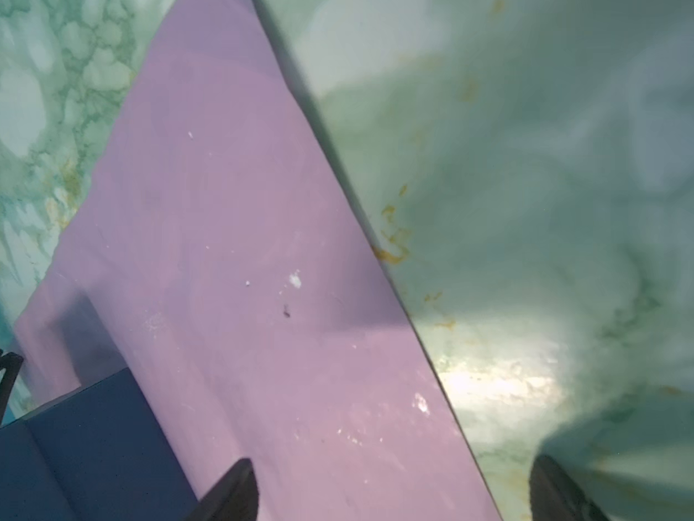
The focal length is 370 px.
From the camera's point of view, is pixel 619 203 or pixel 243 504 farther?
pixel 243 504

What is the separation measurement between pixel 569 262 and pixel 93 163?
20.7 centimetres

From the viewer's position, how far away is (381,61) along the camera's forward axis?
0.275ft

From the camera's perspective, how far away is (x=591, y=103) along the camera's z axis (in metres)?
0.061

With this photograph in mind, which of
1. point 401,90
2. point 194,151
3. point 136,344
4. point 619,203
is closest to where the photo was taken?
point 619,203

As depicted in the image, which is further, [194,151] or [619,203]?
[194,151]

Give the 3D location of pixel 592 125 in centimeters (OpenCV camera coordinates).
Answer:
(4.4, -2.3, 6.2)

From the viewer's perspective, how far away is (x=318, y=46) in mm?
93

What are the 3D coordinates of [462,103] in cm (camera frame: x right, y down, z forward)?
(2.5, -3.1, 7.5)

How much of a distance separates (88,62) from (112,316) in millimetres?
135

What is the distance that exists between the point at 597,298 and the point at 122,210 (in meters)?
0.196

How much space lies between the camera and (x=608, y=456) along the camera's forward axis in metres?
0.077

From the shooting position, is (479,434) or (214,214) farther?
(214,214)

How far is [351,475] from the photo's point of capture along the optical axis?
0.462 feet

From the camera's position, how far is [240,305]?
0.151 metres

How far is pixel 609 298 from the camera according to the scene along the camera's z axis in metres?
0.068

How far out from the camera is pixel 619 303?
6.7 cm

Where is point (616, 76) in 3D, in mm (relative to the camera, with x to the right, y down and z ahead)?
(46, -29, 58)

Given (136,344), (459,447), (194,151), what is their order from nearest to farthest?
(459,447) < (194,151) < (136,344)

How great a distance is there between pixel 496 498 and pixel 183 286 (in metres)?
0.146

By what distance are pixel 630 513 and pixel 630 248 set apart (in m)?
0.061

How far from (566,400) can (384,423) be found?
59 millimetres

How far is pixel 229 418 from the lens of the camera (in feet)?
0.618
